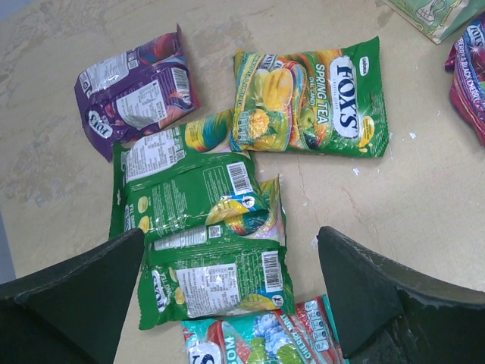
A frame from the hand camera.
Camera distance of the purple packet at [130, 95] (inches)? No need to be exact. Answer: 14
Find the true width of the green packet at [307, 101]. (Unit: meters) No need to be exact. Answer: 0.15
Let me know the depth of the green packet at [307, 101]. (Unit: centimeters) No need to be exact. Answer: 31
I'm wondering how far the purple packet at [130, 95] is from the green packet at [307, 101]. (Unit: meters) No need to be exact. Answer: 0.21
